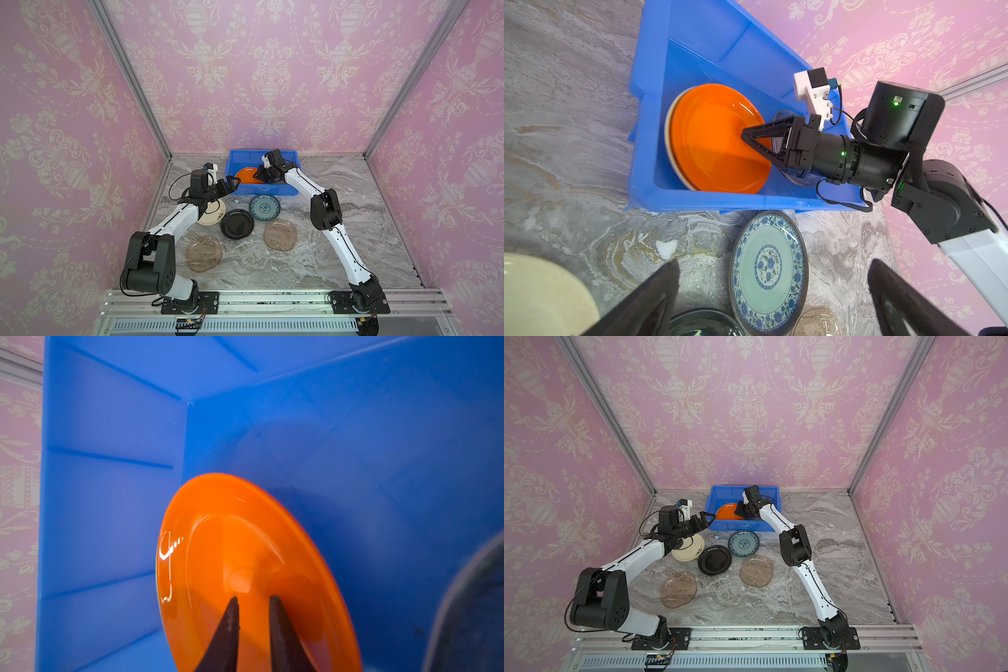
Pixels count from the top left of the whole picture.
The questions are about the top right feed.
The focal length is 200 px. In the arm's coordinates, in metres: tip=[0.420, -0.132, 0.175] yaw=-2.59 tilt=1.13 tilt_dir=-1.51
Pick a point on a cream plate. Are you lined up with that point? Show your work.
Cream plate: pixel (667, 128)
Spot straight below the gripper: (661, 265)
Gap right in the picture: about -0.031 m (measured parallel to the ground, though from here the point appears right of the landing spot)
Gap up in the picture: about 0.125 m
Picture right, in the arm's axes = (cos(yaw), sin(yaw)) = (cos(-2.59), sin(-2.59)) = (-0.852, -0.524)
Picture up, in the arm's axes = (-sin(yaw), cos(yaw)) = (0.524, -0.852)
Move = gap right * picture right + gap up * picture up = -0.031 * (-0.852, -0.524) + 0.125 * (0.524, -0.852) = (0.092, -0.090) m
Target = tip + move = (0.420, -0.132) + (0.092, -0.090) = (0.512, -0.222) m
Distance to move = sqrt(0.092^2 + (-0.090)^2) = 0.129 m
Lined up (within 0.02 m)? 0.129 >= 0.02, so no
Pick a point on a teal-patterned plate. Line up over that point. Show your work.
Teal-patterned plate: pixel (767, 270)
Spot straight below the gripper: (661, 265)
Gap right in the picture: about 0.147 m
Gap up in the picture: about -0.008 m
Picture right, in the arm's axes = (cos(yaw), sin(yaw)) = (cos(-2.59), sin(-2.59)) = (-0.852, -0.524)
Picture up, in the arm's axes = (-sin(yaw), cos(yaw)) = (0.524, -0.852)
Move = gap right * picture right + gap up * picture up = 0.147 * (-0.852, -0.524) + (-0.008) * (0.524, -0.852) = (-0.129, -0.070) m
Target = tip + move = (0.420, -0.132) + (-0.129, -0.070) = (0.291, -0.202) m
Distance to move = sqrt((-0.129)^2 + (-0.070)^2) = 0.147 m
Lined up before moving (within 0.02 m)? 0.147 >= 0.02, so no
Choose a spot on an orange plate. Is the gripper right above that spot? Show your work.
Orange plate: pixel (713, 138)
Spot straight below the gripper: (661, 265)
Gap right in the picture: about 0.026 m
Gap up in the picture: about 0.142 m
Picture right, in the arm's axes = (cos(yaw), sin(yaw)) = (cos(-2.59), sin(-2.59)) = (-0.852, -0.524)
Picture up, in the arm's axes = (-sin(yaw), cos(yaw)) = (0.524, -0.852)
Move = gap right * picture right + gap up * picture up = 0.026 * (-0.852, -0.524) + 0.142 * (0.524, -0.852) = (0.052, -0.135) m
Target = tip + move = (0.420, -0.132) + (0.052, -0.135) = (0.472, -0.267) m
Distance to move = sqrt(0.052^2 + (-0.135)^2) = 0.145 m
Lined up (within 0.02 m)? 0.145 >= 0.02, so no
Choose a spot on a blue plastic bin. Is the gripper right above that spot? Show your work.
Blue plastic bin: pixel (708, 32)
Spot straight below the gripper: (661, 265)
Gap right in the picture: about -0.018 m (measured parallel to the ground, though from here the point appears right of the landing spot)
Gap up in the picture: about 0.270 m
Picture right, in the arm's axes = (cos(yaw), sin(yaw)) = (cos(-2.59), sin(-2.59)) = (-0.852, -0.524)
Picture up, in the arm's axes = (-sin(yaw), cos(yaw)) = (0.524, -0.852)
Move = gap right * picture right + gap up * picture up = -0.018 * (-0.852, -0.524) + 0.270 * (0.524, -0.852) = (0.157, -0.221) m
Target = tip + move = (0.420, -0.132) + (0.157, -0.221) = (0.577, -0.353) m
Distance to move = sqrt(0.157^2 + (-0.221)^2) = 0.271 m
Lined up (within 0.02 m)? 0.271 >= 0.02, so no
